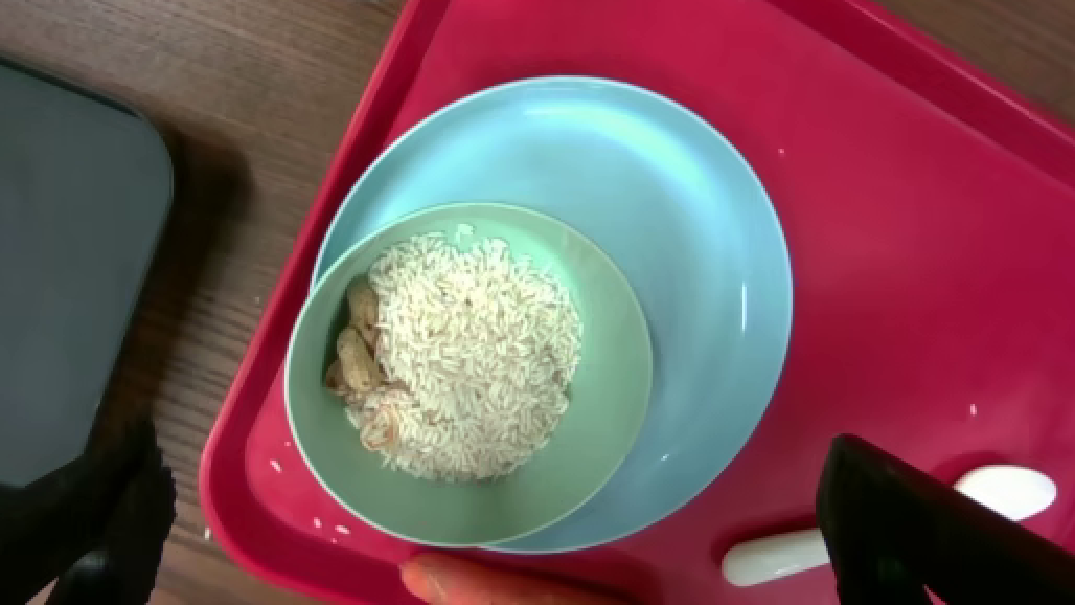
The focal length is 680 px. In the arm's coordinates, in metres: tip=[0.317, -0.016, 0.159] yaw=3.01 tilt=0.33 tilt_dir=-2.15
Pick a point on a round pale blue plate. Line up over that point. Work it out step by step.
Round pale blue plate: at (580, 147)
Going straight down, the gripper lands at: (430, 253)
Error right in the picture ~ 0.058 m
Error up in the picture ~ 0.038 m
Picture right, in the arm's axes = (cos(yaw), sin(yaw)) = (cos(3.01), sin(3.01)) = (-0.991, 0.131)
Picture up, in the arm's axes = (-sin(yaw), cos(yaw)) = (-0.131, -0.991)
Move = error right * picture right + error up * picture up = 0.058 * (-0.991, 0.131) + 0.038 * (-0.131, -0.991) = (-0.062, -0.030) m
Goal = tip + move = (0.317, -0.016) + (-0.062, -0.030) = (0.255, -0.046) m
Distance to move = sqrt((-0.062)**2 + (-0.030)**2) = 0.069 m
Lined up already (within 0.02 m)? 0.069 >= 0.02, so no
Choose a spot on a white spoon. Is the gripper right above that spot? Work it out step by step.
White spoon: at (1011, 488)
Going straight down, the gripper lands at: (430, 253)
Error right in the picture ~ 0.267 m
Error up in the picture ~ -0.117 m
Picture right, in the arm's axes = (cos(yaw), sin(yaw)) = (cos(3.01), sin(3.01)) = (-0.991, 0.131)
Picture up, in the arm's axes = (-sin(yaw), cos(yaw)) = (-0.131, -0.991)
Move = error right * picture right + error up * picture up = 0.267 * (-0.991, 0.131) + (-0.117) * (-0.131, -0.991) = (-0.249, 0.151) m
Goal = tip + move = (0.317, -0.016) + (-0.249, 0.151) = (0.068, 0.135) m
Distance to move = sqrt((-0.249)**2 + 0.151**2) = 0.291 m
Lined up (within 0.02 m)? 0.291 >= 0.02, so no
